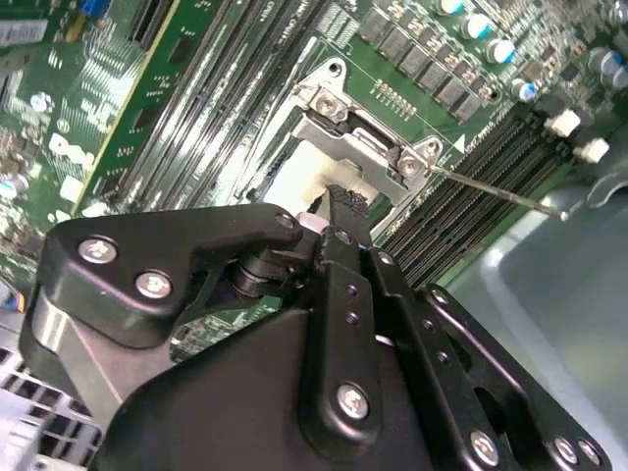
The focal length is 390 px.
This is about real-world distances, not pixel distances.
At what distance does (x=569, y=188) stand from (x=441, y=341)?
13.9 centimetres

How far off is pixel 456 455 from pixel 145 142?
0.160m

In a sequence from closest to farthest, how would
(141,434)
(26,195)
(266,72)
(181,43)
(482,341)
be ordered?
(141,434), (482,341), (181,43), (266,72), (26,195)

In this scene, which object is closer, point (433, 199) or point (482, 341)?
point (482, 341)

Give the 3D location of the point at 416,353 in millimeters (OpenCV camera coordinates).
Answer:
(23, 26, 84)

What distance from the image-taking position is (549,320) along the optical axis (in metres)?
0.161

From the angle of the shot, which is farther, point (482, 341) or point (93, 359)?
point (482, 341)

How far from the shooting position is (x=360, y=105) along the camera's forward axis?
6.55 inches

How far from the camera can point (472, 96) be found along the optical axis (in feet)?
0.523

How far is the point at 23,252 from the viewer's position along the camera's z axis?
7.91 inches

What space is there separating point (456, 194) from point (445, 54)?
0.064m

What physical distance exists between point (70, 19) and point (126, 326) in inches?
4.97

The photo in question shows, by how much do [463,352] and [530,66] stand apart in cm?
12.4

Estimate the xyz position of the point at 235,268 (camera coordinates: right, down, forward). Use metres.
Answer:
(-0.021, 0.009, 0.106)

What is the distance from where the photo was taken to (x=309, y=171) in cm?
17.3

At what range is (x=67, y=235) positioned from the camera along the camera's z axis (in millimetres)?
68

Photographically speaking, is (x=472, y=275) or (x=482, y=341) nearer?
(x=482, y=341)

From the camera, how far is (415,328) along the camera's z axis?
90 millimetres

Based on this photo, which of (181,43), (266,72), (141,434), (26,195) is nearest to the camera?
(141,434)

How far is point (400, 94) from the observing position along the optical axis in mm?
164

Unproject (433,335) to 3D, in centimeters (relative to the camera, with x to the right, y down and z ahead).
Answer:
(2.8, 2.4, 9.1)

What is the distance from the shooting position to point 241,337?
0.073 m

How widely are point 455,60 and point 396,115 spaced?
1.22 inches
